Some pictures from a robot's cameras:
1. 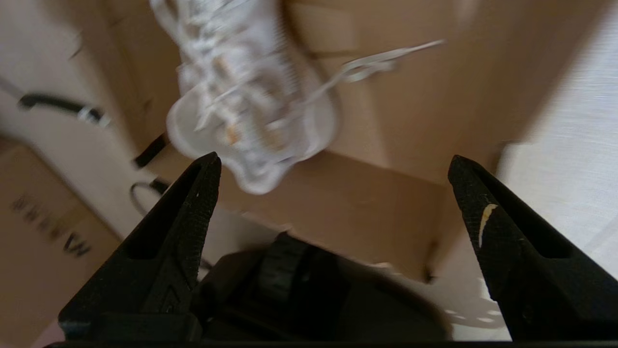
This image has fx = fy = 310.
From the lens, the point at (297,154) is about 0.30 m away.
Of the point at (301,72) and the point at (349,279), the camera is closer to the point at (301,72).
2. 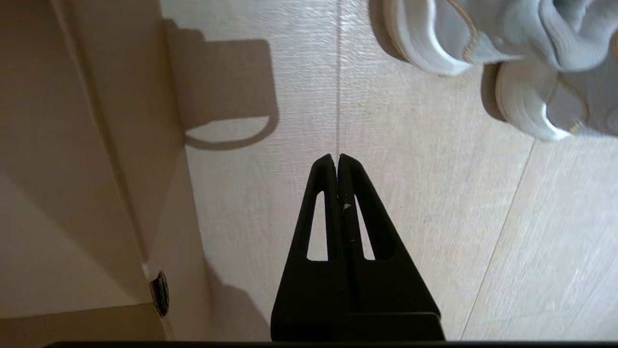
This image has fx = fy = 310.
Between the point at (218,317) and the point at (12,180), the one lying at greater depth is the point at (218,317).
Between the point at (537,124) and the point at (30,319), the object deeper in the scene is the point at (30,319).
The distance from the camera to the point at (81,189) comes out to 0.25 m.
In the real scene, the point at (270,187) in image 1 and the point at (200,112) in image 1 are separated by 0.09 m, point to point.
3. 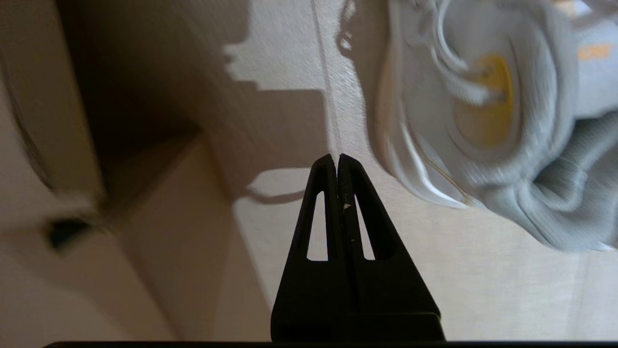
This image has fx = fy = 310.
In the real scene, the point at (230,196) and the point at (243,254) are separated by 0.06 m, point to point.
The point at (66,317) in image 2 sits 0.31 m from the camera.
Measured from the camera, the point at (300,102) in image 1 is 0.28 m away.
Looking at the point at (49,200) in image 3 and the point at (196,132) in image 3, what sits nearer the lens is the point at (49,200) in image 3.
